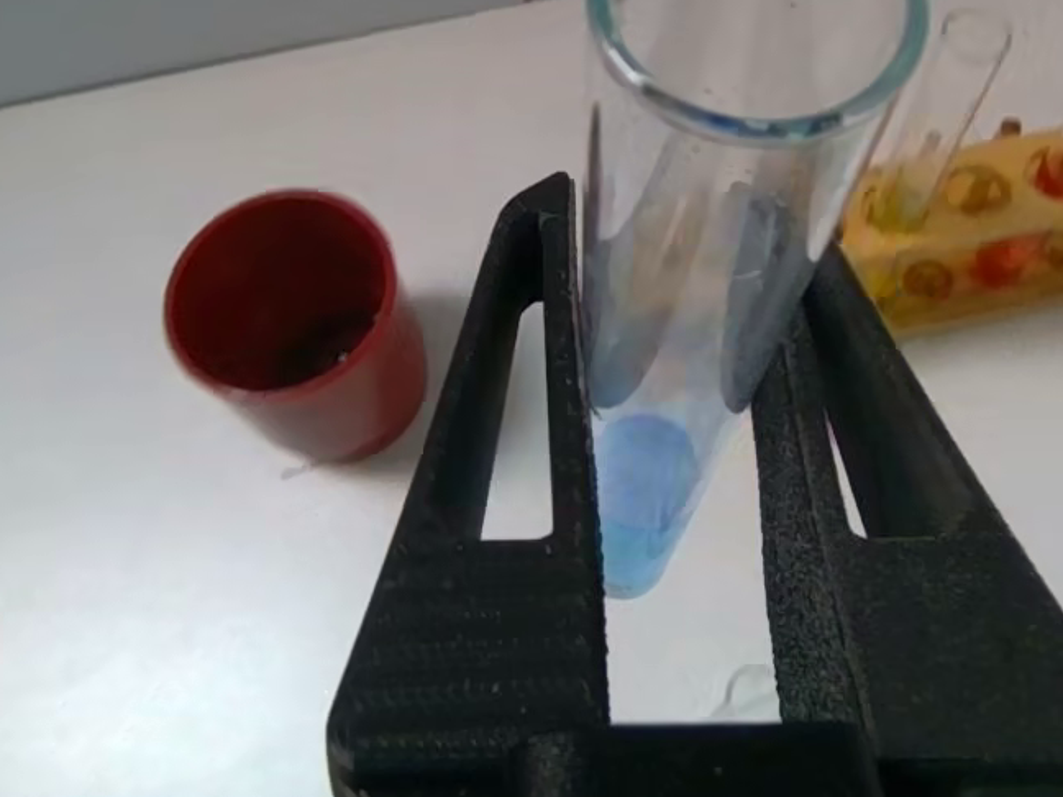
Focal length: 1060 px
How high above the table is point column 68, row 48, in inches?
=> 1.4 inches
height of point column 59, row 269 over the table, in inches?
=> 0.0 inches
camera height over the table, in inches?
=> 16.2 inches
